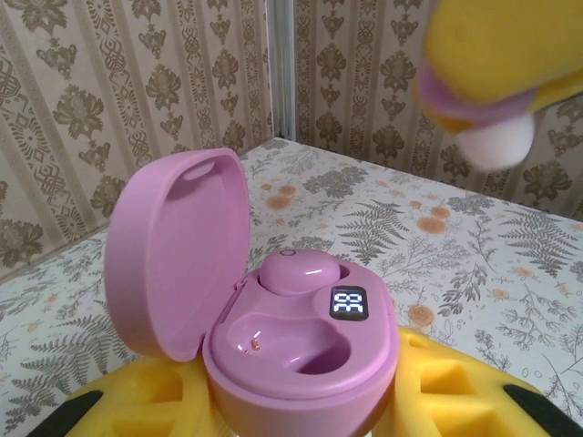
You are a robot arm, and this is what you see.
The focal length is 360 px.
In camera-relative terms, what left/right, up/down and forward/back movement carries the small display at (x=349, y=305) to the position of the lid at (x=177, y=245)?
4.0 centimeters to the left, 1.4 centimeters up and 0.1 centimeters back
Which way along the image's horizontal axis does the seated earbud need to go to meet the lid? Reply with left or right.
left
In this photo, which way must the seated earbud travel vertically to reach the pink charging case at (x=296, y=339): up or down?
down
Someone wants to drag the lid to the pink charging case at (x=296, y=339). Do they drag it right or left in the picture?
right
